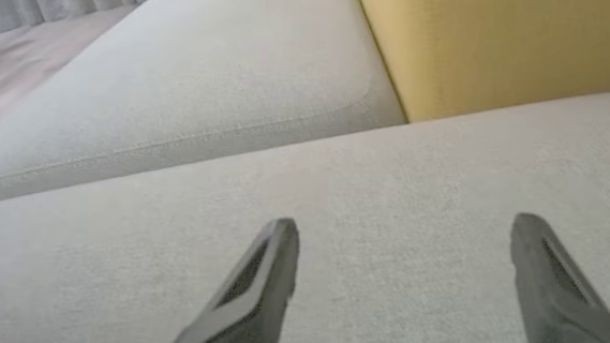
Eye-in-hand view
Is the point at column 373, row 165 farther from the camera than the point at column 270, row 264, or is it the other way around? Reply in plain English.

The point at column 373, row 165 is the farther one.

Say the depth of the point at column 32, row 263. In m, please. Reply in plain English.

About 0.375 m.

From where the camera sits, does the point at column 129, row 277 lie nearer than the point at column 265, row 189?

yes

Estimate how far from the lens the point at column 70, row 147 is. In m, please. Reply in plain English.

About 0.674 m from the camera.

